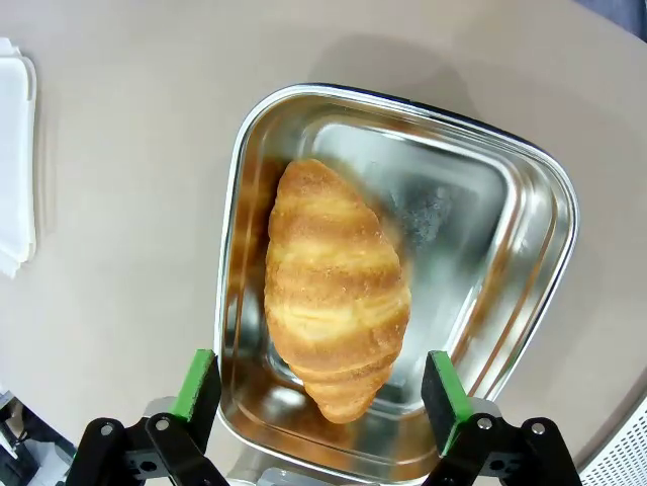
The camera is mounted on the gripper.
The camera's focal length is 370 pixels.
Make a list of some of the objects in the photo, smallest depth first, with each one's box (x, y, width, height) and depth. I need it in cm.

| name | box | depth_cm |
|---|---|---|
| croissant | [265, 159, 146, 264] | 14.7 |
| silver metal tray | [215, 85, 363, 398] | 16.3 |

